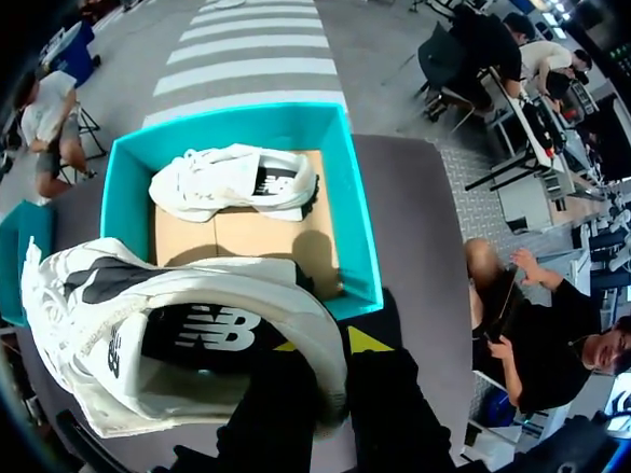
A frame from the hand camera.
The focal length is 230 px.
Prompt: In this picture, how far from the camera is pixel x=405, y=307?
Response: 41 cm

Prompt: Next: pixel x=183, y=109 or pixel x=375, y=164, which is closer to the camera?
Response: Pixel x=375, y=164

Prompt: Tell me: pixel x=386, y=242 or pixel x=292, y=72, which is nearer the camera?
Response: Pixel x=386, y=242

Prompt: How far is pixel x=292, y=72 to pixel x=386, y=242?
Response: 158 cm

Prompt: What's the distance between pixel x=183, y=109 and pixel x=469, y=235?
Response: 223 cm

